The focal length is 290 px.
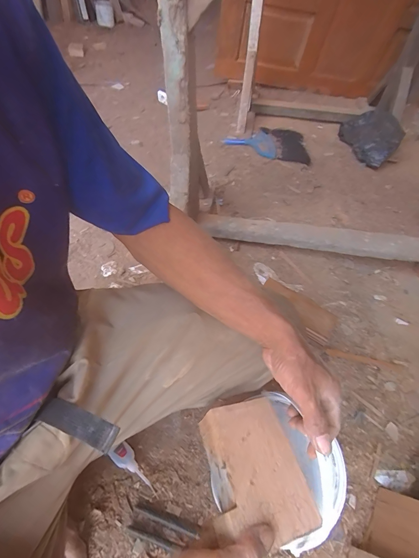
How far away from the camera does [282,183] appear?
1143 mm

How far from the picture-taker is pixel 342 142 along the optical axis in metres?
1.404

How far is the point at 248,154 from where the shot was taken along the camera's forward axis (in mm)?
1262

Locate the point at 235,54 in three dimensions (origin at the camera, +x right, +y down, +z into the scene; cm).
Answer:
(14.7, -125.7, 162.2)

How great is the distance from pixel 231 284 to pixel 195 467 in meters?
0.400

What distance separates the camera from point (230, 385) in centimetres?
40.3

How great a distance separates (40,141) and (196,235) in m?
0.179

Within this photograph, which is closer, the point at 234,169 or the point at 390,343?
the point at 390,343

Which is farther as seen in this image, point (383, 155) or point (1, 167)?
point (383, 155)

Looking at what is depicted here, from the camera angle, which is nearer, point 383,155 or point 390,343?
point 390,343

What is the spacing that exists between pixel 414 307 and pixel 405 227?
0.420m

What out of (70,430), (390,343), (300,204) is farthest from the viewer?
(300,204)

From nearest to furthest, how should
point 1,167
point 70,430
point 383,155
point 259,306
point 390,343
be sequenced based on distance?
point 1,167, point 70,430, point 259,306, point 390,343, point 383,155

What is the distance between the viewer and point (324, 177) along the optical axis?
45.35 inches

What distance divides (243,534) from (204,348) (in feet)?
0.618

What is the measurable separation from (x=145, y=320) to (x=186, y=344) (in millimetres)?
65

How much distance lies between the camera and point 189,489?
1.738 ft

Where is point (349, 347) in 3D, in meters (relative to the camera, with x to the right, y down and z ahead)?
(0.353, 0.172, 0.731)

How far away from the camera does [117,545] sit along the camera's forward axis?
1.583 feet

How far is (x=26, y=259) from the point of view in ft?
0.824

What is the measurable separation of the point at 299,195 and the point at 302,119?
0.643 metres

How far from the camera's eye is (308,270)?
34.57 inches

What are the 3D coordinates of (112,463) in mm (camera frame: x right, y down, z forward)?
(-181, 345, 544)
